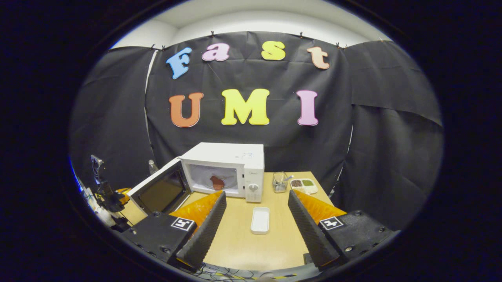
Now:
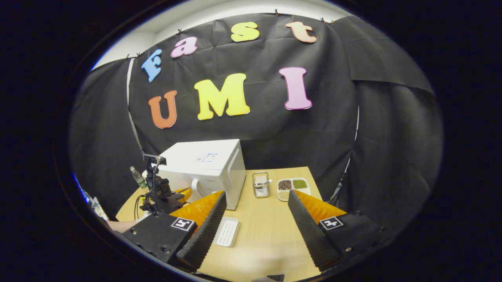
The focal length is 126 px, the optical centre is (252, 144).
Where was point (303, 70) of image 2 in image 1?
[315, 94]
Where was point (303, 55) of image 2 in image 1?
[317, 80]
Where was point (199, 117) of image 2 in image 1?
[222, 122]
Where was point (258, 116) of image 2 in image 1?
[275, 128]
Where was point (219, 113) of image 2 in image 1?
[242, 121]
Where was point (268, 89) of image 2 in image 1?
[285, 106]
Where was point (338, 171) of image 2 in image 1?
[333, 177]
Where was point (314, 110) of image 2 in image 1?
[318, 126]
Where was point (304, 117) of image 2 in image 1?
[310, 132]
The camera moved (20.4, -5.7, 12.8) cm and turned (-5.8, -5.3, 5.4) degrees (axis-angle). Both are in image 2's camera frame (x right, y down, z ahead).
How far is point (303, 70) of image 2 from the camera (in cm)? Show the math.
Same point in image 1: (315, 94)
Lens distortion: too large to triangulate
Estimated depth: about 60.1 cm
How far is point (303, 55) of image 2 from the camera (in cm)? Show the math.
Same point in image 1: (317, 80)
Lens distortion: too large to triangulate
Estimated depth: about 55.3 cm
